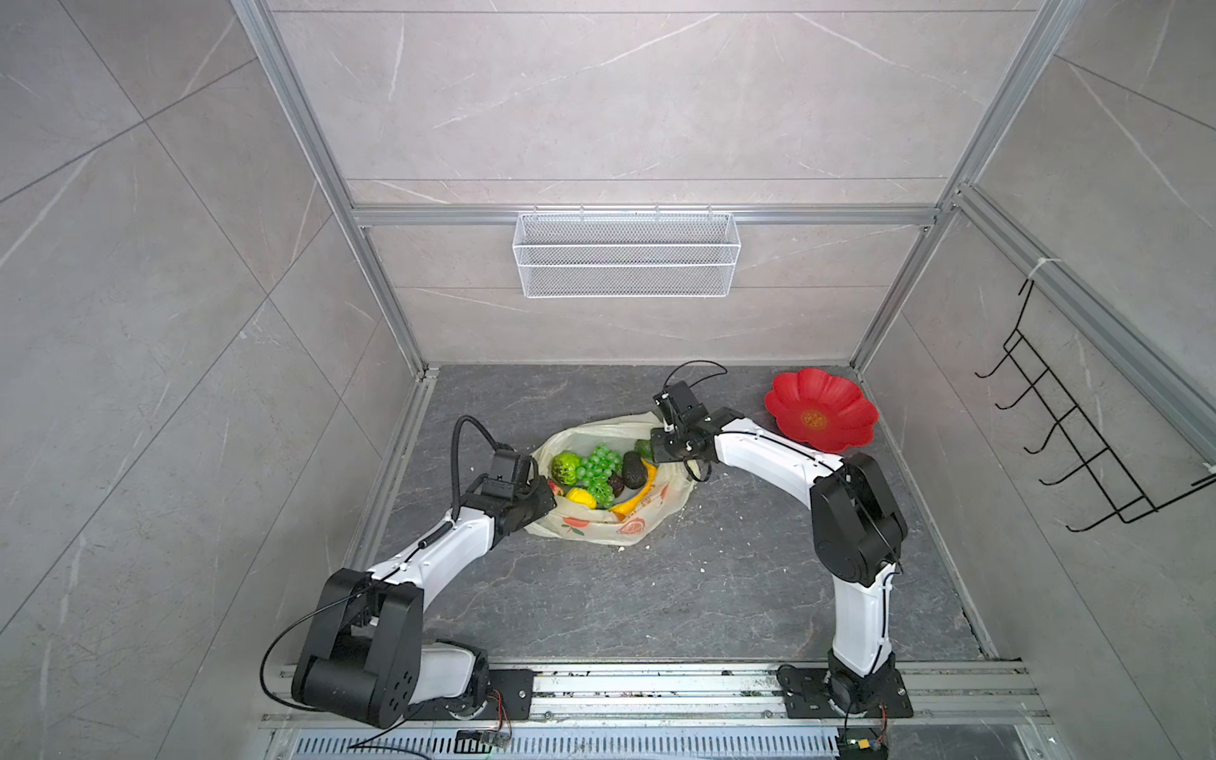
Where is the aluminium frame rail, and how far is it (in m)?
(256, 15), 0.684 m
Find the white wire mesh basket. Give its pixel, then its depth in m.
(549, 263), 0.955 m
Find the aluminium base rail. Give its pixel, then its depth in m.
(517, 712), 0.729 m
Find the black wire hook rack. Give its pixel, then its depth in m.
(1130, 502), 0.589 m
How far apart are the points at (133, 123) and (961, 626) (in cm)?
141.4
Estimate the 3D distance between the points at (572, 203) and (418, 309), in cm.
47.7
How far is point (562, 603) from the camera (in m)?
0.847
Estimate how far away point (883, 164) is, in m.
0.879
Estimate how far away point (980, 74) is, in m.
0.771
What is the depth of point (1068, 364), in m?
0.706
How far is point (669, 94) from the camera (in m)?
0.782
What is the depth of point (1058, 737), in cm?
71.9
